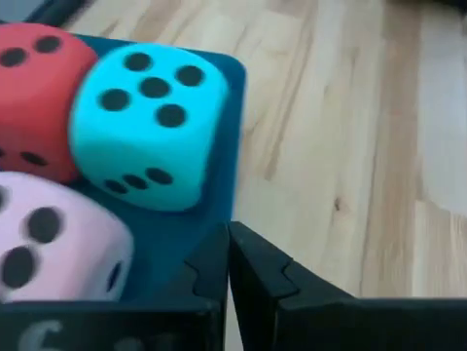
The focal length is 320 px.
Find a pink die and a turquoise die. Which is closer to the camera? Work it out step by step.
Pink die: pixel (15, 240), depth ~ 13.1 cm
Turquoise die: pixel (146, 111), depth ~ 16.8 cm
Depths: 13.1 < 16.8
Closer: pink die
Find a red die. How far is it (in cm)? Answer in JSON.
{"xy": [12, 74], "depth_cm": 17.6}
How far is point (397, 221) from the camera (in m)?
0.24
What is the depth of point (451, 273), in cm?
21.9
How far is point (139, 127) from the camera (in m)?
0.16
